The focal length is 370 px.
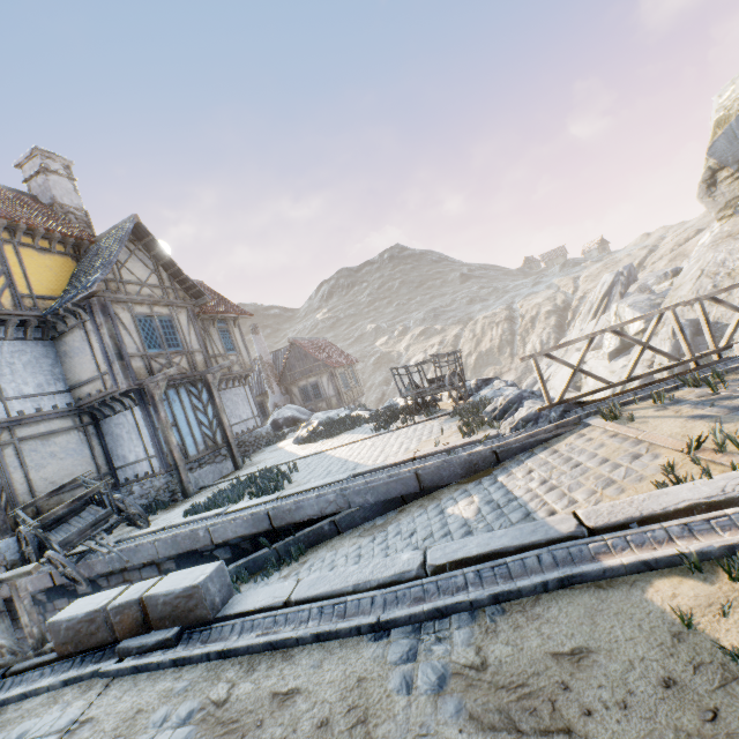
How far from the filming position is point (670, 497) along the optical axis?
10.4ft

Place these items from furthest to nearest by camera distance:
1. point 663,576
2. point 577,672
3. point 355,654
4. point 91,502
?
1. point 91,502
2. point 355,654
3. point 663,576
4. point 577,672

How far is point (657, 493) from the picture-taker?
3289 mm

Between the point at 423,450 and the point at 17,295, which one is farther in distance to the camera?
the point at 17,295

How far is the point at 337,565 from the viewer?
595 cm

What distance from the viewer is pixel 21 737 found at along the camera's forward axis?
3.21 m

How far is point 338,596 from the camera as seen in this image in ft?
11.6

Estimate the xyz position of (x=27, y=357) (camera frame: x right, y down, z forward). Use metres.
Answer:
(-10.51, -0.37, 11.34)

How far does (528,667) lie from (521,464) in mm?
3915

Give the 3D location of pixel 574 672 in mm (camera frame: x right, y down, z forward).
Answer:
(1181, 1746, 2129)

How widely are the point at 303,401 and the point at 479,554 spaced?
2518 cm

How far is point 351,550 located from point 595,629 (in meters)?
4.45

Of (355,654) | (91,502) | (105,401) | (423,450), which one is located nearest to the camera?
(355,654)

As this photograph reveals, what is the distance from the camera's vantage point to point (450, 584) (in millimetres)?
3188

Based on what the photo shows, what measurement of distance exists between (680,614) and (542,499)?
8.23ft

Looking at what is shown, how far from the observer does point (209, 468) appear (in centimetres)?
1373

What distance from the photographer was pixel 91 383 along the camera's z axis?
1192 cm

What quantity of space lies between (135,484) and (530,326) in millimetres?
52072

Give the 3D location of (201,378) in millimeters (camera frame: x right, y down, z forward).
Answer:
(-6724, 347, 14789)

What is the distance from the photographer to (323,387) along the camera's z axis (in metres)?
27.3

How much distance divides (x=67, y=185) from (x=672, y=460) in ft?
70.6

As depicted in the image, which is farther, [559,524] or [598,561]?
[559,524]

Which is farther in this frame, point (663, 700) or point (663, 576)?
point (663, 576)
